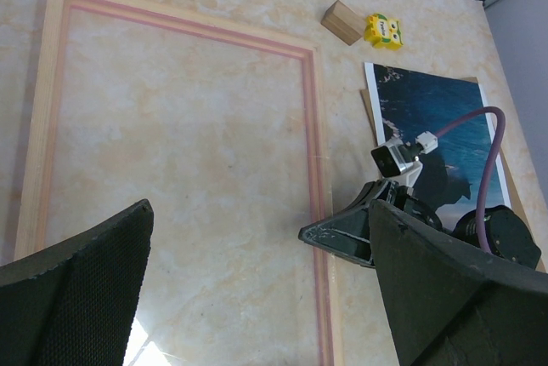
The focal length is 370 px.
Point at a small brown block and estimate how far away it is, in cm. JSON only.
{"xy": [341, 21], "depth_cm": 54.1}
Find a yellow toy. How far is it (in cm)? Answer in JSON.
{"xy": [383, 36], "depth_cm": 58.5}
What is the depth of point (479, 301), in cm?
7.3
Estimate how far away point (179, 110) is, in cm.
42.3
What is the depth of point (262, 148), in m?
0.461
